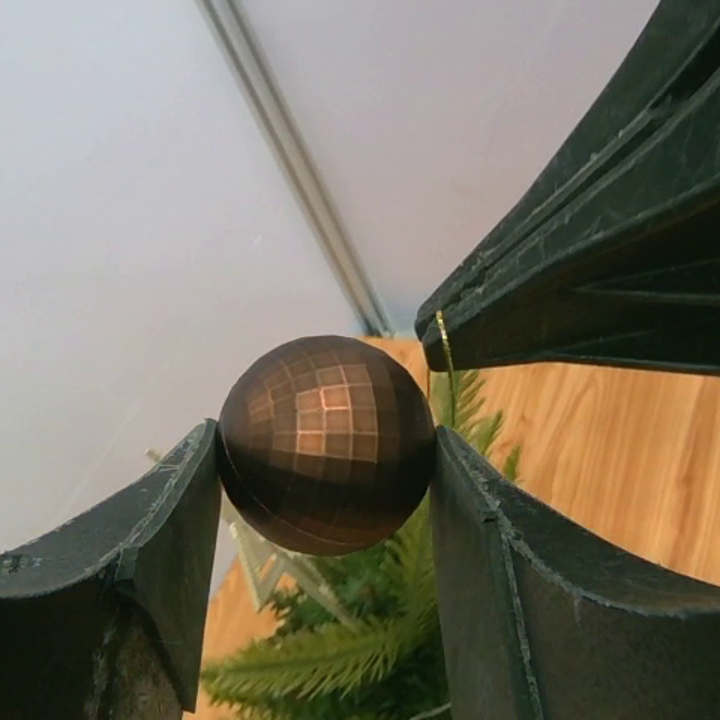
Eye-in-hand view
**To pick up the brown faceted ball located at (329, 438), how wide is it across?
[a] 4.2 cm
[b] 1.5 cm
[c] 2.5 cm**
a

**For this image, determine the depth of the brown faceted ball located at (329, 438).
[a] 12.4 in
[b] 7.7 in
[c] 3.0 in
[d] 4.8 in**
d

